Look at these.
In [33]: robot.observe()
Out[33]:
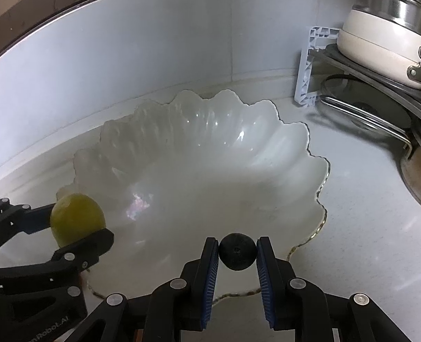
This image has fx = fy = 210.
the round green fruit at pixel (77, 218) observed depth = 4.9 inches.
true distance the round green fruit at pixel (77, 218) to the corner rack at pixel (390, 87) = 14.2 inches.
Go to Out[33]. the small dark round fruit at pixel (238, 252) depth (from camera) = 4.4 inches.
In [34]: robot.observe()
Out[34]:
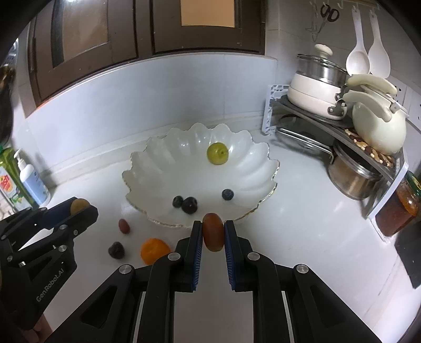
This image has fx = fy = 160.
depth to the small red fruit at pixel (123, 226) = 9.7 inches.
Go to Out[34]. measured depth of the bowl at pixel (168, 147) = 14.4 inches.
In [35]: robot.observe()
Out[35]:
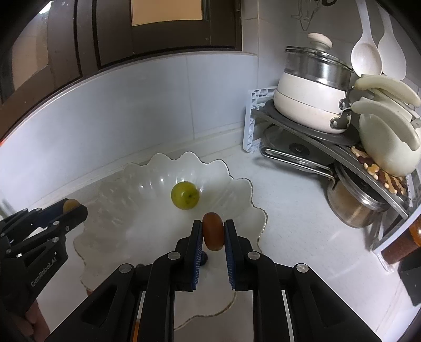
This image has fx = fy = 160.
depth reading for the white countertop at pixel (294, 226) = 10.1 inches.
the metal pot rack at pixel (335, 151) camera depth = 8.0 inches.
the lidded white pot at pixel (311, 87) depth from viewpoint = 7.9 inches.
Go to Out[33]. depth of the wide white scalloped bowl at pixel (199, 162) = 11.1 inches.
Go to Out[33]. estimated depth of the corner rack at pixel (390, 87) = 7.4 inches.
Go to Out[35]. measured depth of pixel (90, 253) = 6.7 inches.
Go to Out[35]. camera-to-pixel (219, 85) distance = 12.5 inches.
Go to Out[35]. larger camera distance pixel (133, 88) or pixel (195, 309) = Pixel (133, 88).
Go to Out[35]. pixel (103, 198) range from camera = 9.6 inches.
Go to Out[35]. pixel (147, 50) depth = 9.6 inches.
